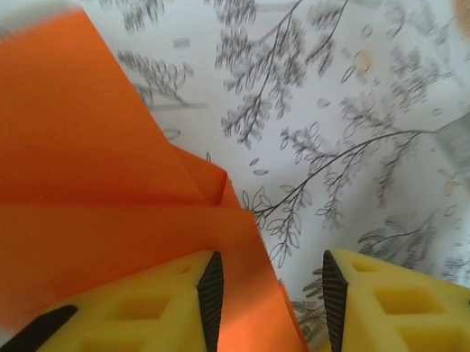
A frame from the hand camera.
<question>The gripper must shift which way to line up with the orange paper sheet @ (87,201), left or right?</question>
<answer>left</answer>
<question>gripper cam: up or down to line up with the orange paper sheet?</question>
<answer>up</answer>
